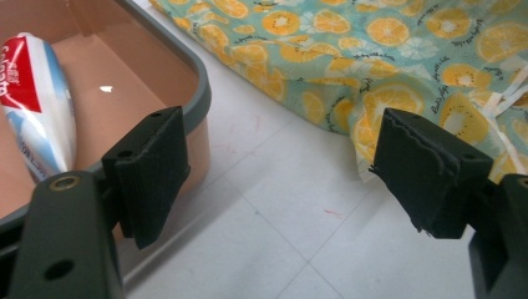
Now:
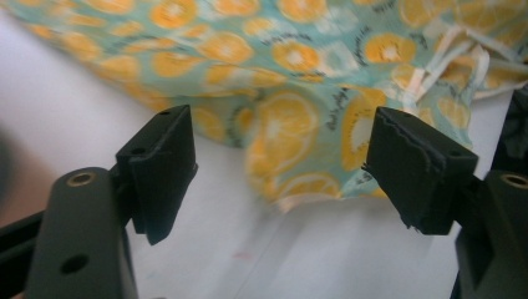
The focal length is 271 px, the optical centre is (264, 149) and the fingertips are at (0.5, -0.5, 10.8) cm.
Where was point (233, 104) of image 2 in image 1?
[338, 92]
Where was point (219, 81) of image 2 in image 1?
[343, 68]
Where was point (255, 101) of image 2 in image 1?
[360, 91]
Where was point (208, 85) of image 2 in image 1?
[331, 71]
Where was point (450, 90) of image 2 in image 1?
[524, 114]
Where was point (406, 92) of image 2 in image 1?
[484, 109]
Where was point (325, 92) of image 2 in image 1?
[432, 84]
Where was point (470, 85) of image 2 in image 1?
out of view
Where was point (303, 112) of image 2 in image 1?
[409, 99]
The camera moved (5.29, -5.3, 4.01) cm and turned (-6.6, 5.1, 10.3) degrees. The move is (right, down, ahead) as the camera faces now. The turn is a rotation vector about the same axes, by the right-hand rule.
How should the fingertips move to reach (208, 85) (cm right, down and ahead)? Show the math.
Same point in image 1: (331, 71)
Lens distortion: small
Without the rotation = (331, 71) rotated by (6.6, -5.1, -10.3) degrees = (290, 29)
Parallax in x = 290 - 208 = 82 px
Pixels from centre = 290 - 264 = 26 px
Depth = (focal length * move right - pixels from centre * move ahead) / parallax = (271 * 5.29 - 26 * 4.01) / 82 = (1433.59 - 104.26) / 82 = 1329.33 / 82 = 16.2 cm
Right of the camera = (x - centre x) * depth / focal length = (208 - 264) * 16.2 / 271 = -3.3 cm
Down from the camera = (y - centre y) * depth / focal length = (85 - 149) * 16.2 / 271 = -3.8 cm
From the fingertips = (right, down, depth) - fingertips = (-3.3, -3.8, 16.2) - (0.5, -0.5, 10.8) = (-3.8, -3.3, 5.4) cm
If I closed now, would that point be between the fingertips? no
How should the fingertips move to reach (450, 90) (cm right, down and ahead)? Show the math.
Same point in image 1: (524, 114)
Lens distortion: small
Without the rotation = (524, 114) rotated by (6.6, -5.1, -10.3) degrees = (476, 43)
Parallax in y = 43 - 90 = -47 px
Pixels from centre = 43 - 149 = -106 px
Depth = (focal length * move down - pixels from centre * move ahead) / parallax = (271 * (-5.3) - (-106) * 4.01) / (-47) = (-1436.3 - (-425.06)) / (-47) = -1011.24 / (-47) = 21.5 cm
Right of the camera = (x - centre x) * depth / focal length = (450 - 264) * 21.5 / 271 = 14.8 cm
Down from the camera = (y - centre y) * depth / focal length = (90 - 149) * 21.5 / 271 = -4.7 cm
From the fingertips = (right, down, depth) - fingertips = (14.8, -4.7, 21.5) - (0.5, -0.5, 10.8) = (14.3, -4.2, 10.7) cm
If I closed now, would that point be between the fingertips? no
